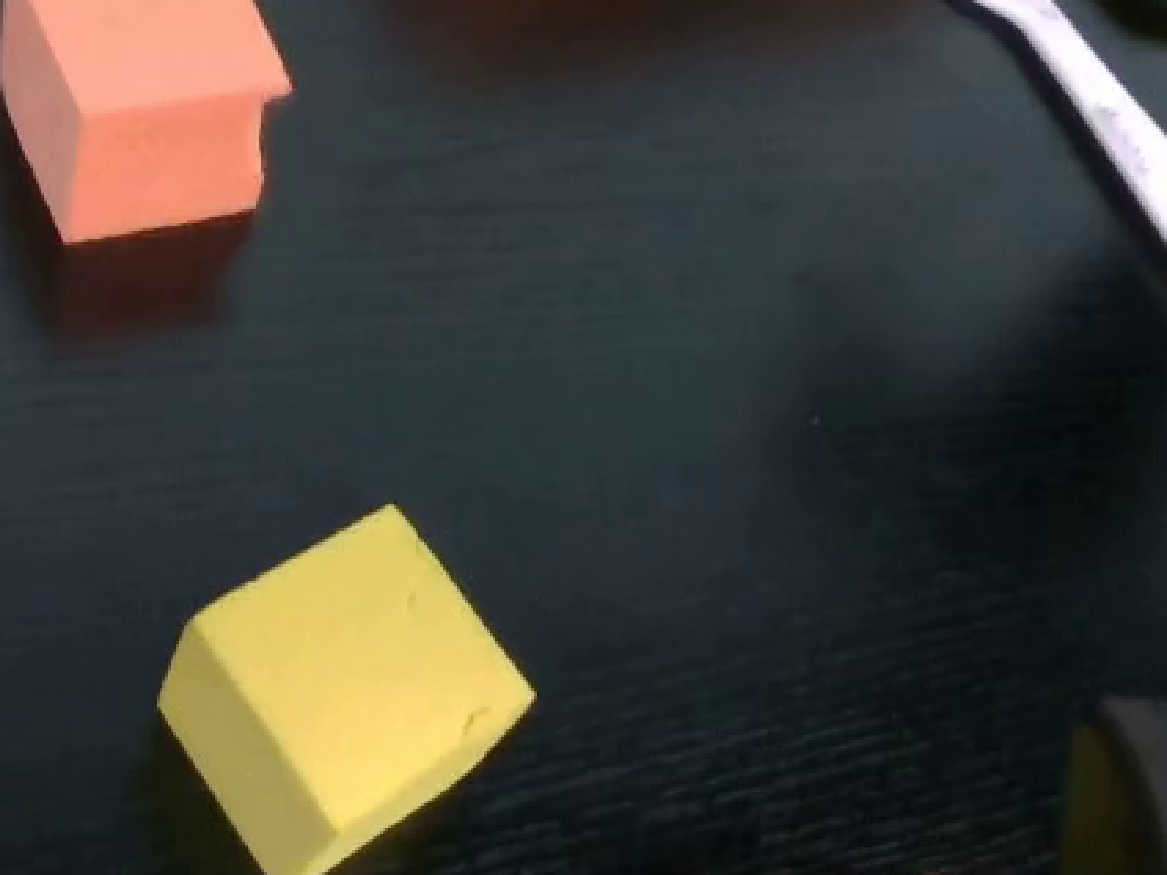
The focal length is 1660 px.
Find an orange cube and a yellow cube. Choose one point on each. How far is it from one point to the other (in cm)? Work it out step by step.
Orange cube: at (141, 72), depth ≈ 27.6 cm
Yellow cube: at (337, 692), depth ≈ 23.0 cm
Difference in the image plane ≈ 10.2 cm
Depth difference = 27.6 - 23.0 = 4.6 cm
Straight-line distance = sqrt(difference in the image plane^2 + depth difference^2) = sqrt(10.2^2 + 4.6^2) = 11.2 cm
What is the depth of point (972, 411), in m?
0.346
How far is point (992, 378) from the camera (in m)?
0.353
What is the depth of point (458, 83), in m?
0.348
